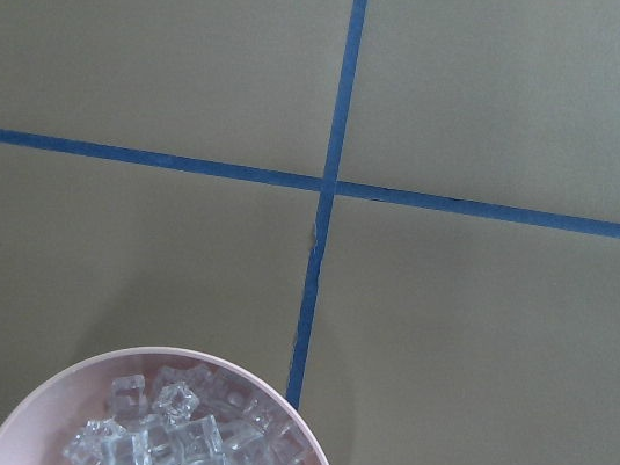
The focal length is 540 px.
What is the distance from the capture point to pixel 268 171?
1.283 ft

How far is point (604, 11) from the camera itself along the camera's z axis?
1.288 feet

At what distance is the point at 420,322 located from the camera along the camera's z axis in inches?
14.79

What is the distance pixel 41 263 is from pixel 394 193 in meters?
0.263

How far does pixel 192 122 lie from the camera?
398 millimetres

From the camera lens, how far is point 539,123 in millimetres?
386

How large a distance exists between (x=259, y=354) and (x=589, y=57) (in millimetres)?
319

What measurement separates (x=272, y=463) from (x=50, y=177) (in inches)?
10.25

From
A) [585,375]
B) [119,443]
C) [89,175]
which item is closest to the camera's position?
[119,443]

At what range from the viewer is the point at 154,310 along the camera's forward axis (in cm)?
38.5

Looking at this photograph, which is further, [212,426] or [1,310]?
[1,310]

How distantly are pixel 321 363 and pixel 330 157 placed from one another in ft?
0.485

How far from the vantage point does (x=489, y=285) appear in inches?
14.82

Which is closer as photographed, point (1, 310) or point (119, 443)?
point (119, 443)

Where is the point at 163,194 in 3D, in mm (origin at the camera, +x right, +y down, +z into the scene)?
(-107, -28, 393)

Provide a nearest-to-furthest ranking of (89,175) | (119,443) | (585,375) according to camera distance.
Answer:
(119,443) < (585,375) < (89,175)

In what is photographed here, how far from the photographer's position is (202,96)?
39.9cm

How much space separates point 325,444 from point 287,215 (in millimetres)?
164

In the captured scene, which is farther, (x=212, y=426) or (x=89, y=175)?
(x=89, y=175)

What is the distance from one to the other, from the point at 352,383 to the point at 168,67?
0.877ft

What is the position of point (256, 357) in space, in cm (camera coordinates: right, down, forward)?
(-3.8, 8.9, 37.8)

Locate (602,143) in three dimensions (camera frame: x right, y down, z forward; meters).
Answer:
(0.207, -0.063, 0.383)

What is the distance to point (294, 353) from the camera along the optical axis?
377mm
